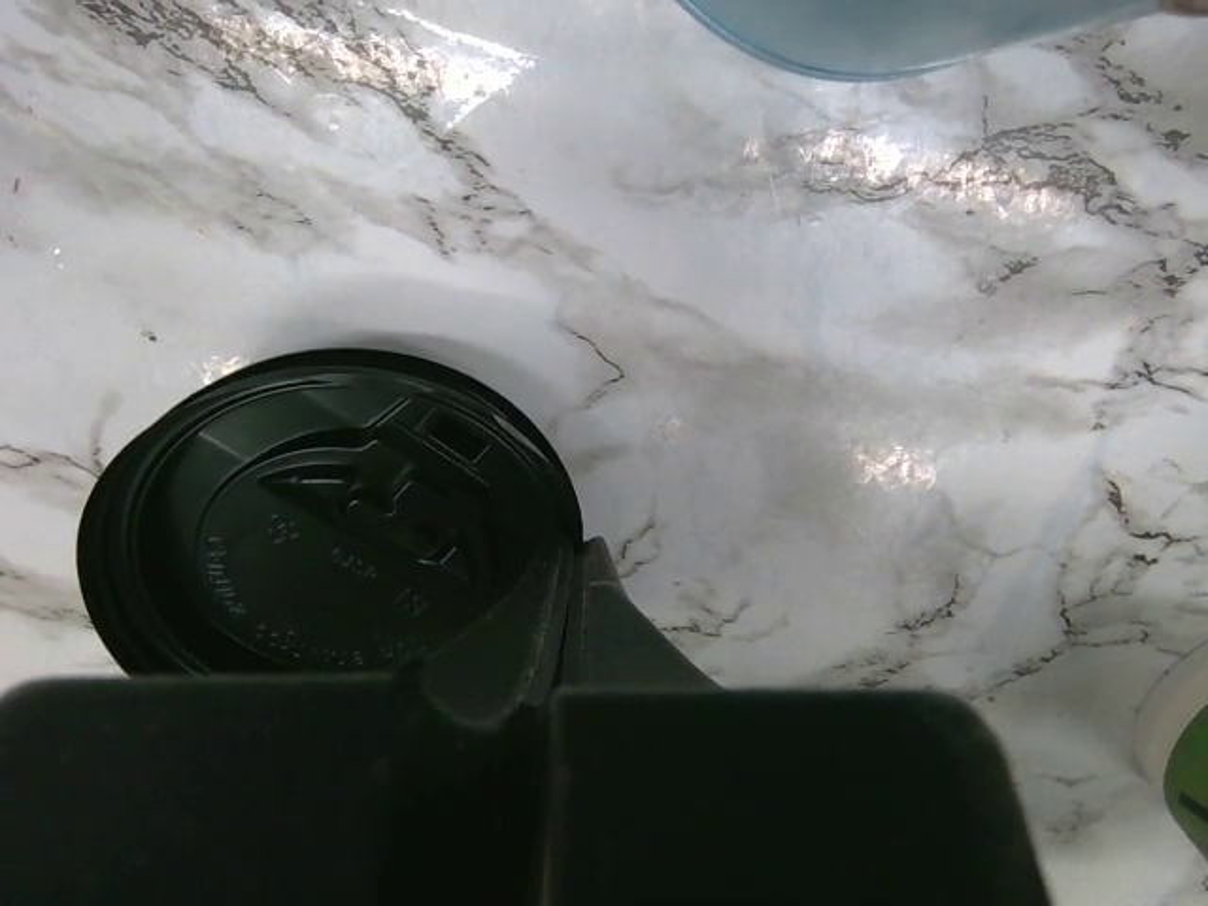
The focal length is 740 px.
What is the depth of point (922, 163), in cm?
14.1
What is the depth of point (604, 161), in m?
0.137
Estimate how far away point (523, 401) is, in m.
0.154
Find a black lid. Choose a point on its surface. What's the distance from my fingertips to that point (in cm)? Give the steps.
Where the fingertips would meet: pixel (577, 555), depth ≈ 14.9 cm
Black lid: pixel (333, 508), depth ≈ 15.5 cm
Ahead = object depth - fingertip depth = 15.5 - 14.9 = 0.6 cm
Right of the fingertips ≈ -5.2 cm
Down from the fingertips ≈ -0.9 cm
Straight-line distance = √(ahead² + right² + down²) = √(0.6² + (-5.2)² + (-0.9)²) = 5.3 cm
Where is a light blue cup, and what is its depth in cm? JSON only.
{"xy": [827, 38], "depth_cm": 12.9}
